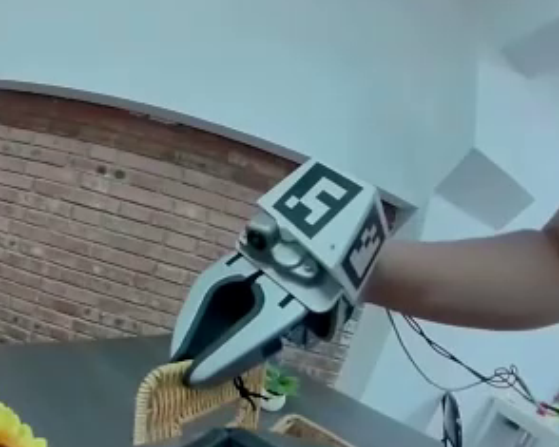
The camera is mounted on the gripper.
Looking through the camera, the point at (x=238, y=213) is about 1.037 m away.
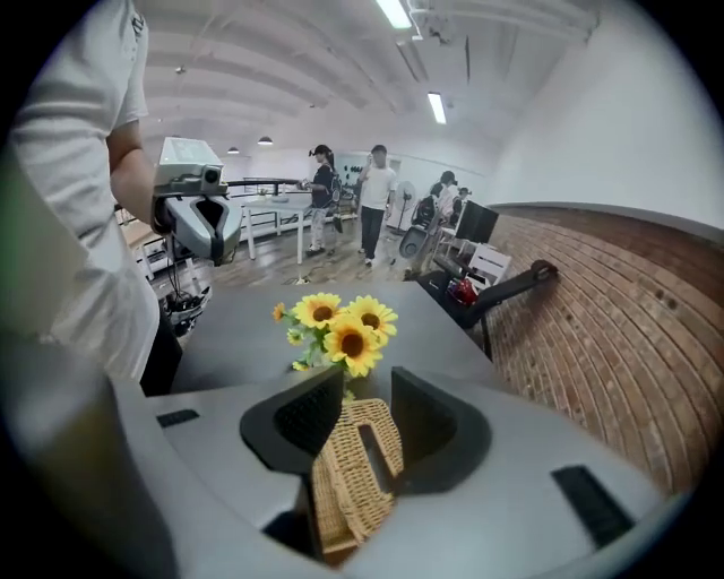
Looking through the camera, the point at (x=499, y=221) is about 2.451 m away.
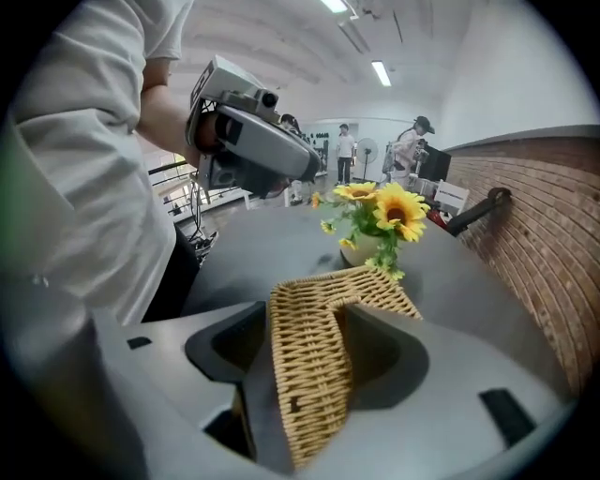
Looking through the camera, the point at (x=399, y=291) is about 0.120 m away.
